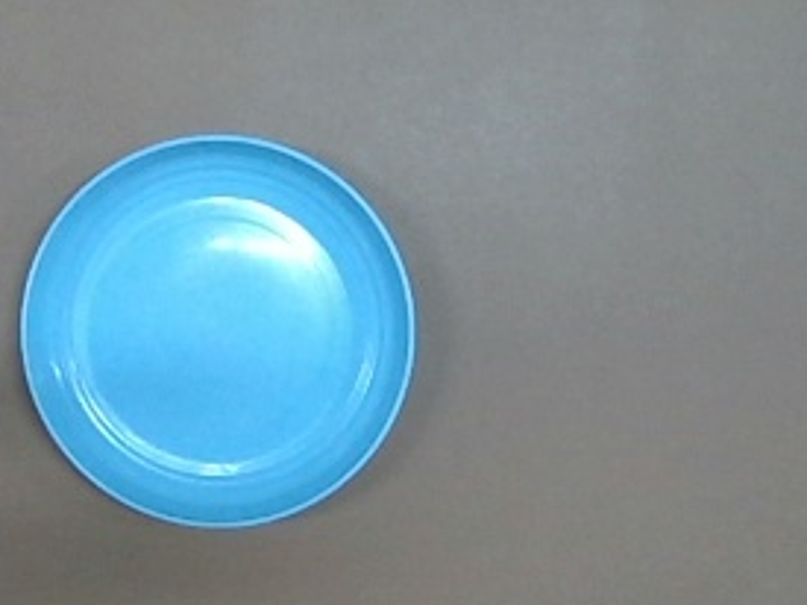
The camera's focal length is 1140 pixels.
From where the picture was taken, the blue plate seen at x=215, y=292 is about 584 millimeters away.
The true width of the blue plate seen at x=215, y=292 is 197 millimeters.
